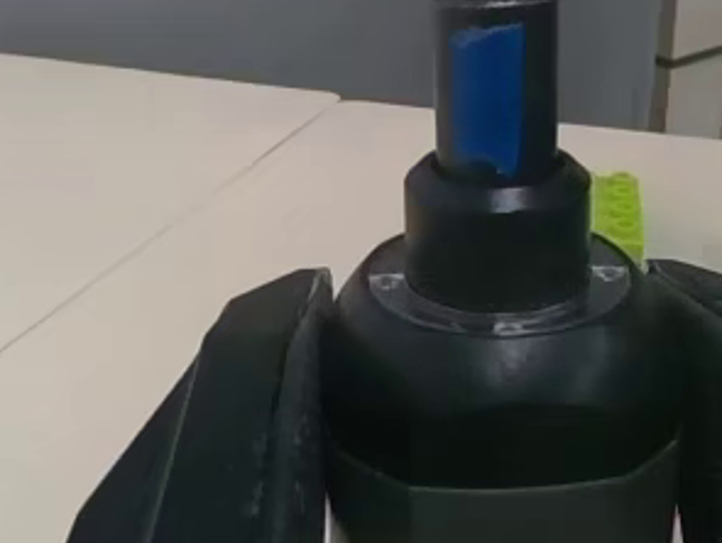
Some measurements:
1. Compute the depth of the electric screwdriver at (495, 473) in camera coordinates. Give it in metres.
about 0.077 m
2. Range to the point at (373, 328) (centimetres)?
about 8.3 cm
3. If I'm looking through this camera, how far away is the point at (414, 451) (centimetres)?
about 7.9 cm
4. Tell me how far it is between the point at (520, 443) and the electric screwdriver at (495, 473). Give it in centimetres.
about 0.3 cm
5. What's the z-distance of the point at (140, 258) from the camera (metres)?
about 0.413 m
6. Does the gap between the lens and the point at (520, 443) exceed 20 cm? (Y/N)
N
